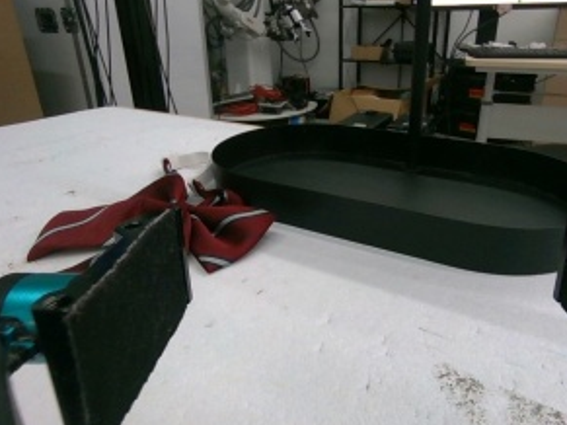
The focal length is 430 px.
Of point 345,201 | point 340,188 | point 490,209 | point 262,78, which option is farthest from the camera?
point 262,78

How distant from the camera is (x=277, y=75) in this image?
135.35 inches

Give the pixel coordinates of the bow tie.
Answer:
[228, 232]

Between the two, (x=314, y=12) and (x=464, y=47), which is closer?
(x=464, y=47)

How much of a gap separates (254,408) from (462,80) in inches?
101.95

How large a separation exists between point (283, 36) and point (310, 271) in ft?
9.816

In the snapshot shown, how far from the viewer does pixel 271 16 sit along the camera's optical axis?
292.5 centimetres

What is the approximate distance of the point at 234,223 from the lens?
268 mm

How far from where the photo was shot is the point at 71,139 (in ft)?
1.713

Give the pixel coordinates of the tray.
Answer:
(421, 205)

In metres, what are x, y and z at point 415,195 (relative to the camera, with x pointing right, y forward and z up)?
(0.106, 0.330, 0.013)

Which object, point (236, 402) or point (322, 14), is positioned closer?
point (236, 402)

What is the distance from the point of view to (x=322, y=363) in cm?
17.7

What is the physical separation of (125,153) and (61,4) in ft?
6.111

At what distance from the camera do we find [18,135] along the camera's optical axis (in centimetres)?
54.9

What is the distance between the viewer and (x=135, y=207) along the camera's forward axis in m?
0.293

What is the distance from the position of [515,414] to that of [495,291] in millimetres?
78

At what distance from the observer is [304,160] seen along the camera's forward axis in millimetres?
418

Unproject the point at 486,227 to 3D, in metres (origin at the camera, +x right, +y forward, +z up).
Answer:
(0.109, 0.217, -0.008)
